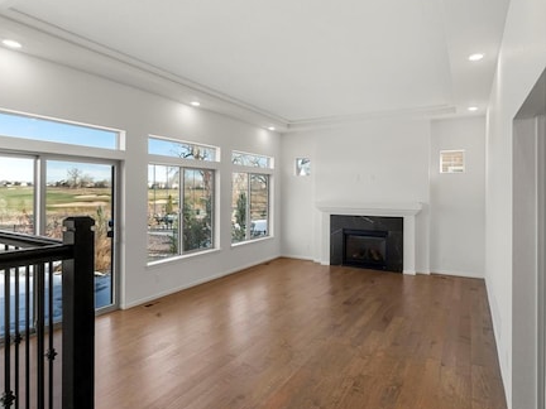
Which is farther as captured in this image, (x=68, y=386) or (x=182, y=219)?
(x=182, y=219)

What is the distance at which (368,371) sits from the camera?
2.86 m

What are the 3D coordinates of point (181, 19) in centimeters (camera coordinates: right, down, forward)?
(-79, -165, 299)

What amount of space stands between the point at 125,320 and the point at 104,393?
1572 millimetres

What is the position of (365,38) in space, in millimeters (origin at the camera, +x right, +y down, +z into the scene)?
(944, -1671, 3167)

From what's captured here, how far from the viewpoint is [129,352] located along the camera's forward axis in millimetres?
3429

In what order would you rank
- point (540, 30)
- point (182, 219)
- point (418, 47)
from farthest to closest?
point (182, 219) > point (418, 47) > point (540, 30)

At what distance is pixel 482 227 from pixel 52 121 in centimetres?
653

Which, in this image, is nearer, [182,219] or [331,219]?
[182,219]

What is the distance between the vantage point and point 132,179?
470 centimetres

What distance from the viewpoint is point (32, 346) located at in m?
3.66

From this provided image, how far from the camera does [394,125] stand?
634cm

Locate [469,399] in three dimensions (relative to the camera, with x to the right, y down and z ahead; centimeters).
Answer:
(150, 147, 241)

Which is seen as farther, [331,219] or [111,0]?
[331,219]

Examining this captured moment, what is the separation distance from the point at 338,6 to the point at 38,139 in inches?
132

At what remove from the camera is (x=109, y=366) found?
10.5 ft

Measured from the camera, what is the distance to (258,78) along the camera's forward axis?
4.49 meters

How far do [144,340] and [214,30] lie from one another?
319 centimetres

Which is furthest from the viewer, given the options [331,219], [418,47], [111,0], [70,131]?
[331,219]

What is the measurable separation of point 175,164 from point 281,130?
2.84 metres

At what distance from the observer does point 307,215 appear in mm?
7569

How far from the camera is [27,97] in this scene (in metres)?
3.68

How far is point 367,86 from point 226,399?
13.7ft
